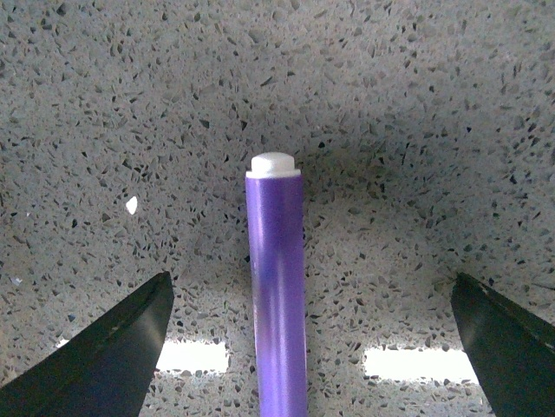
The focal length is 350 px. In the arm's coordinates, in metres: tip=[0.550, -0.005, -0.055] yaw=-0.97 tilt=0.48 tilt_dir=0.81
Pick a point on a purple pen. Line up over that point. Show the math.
Purple pen: pixel (274, 182)
Spot straight below the gripper: (307, 286)
Error right in the picture ~ -0.009 m
Error up in the picture ~ 0.029 m
Picture right, in the arm's axes = (cos(yaw), sin(yaw)) = (cos(-0.97), sin(-0.97)) = (0.565, -0.825)
Picture up, in the arm's axes = (-sin(yaw), cos(yaw)) = (0.825, 0.565)
Move = error right * picture right + error up * picture up = -0.009 * (0.565, -0.825) + 0.029 * (0.825, 0.565) = (0.019, 0.024) m
Goal = tip + move = (0.550, -0.005) + (0.019, 0.024) = (0.569, 0.019) m
Distance to move = sqrt(0.019**2 + 0.024**2) = 0.031 m
Lined up already (within 0.02 m)? 0.031 >= 0.02, so no
